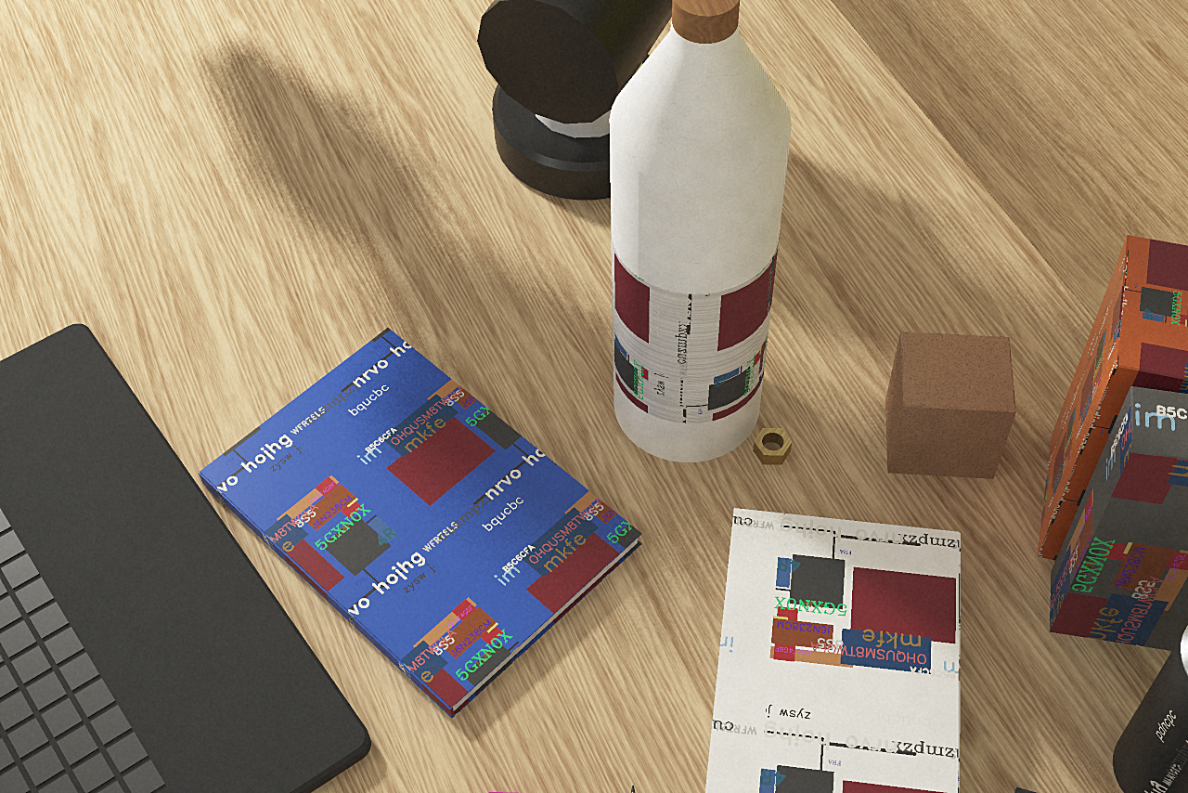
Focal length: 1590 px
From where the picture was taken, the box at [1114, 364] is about seven hundred fifty-one millimetres away.
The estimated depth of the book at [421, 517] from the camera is nine hundred two millimetres.
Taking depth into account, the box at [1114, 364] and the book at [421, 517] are three hundred eighty-three millimetres apart.
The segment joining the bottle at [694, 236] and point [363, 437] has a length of two hundred sixty-five millimetres.
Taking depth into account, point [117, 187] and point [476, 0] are two hundred ninety-seven millimetres apart.
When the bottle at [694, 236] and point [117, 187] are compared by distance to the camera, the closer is the bottle at [694, 236].
